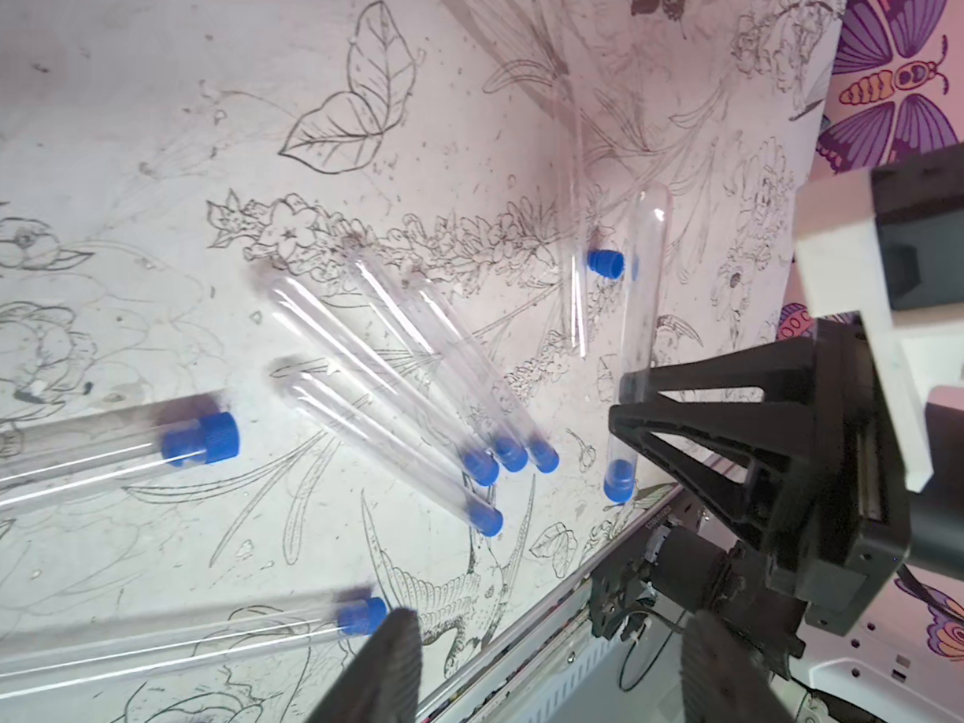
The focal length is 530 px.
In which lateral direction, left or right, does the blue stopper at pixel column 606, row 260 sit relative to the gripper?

Right

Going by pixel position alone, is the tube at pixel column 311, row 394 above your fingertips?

Yes

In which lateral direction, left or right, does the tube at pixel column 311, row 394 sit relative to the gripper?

Left

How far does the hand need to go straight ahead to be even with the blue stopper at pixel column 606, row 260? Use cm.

About 24.6cm

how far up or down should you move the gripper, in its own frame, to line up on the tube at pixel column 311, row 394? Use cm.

2.5cm down

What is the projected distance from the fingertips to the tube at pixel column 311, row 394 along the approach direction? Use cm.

About 11.7cm

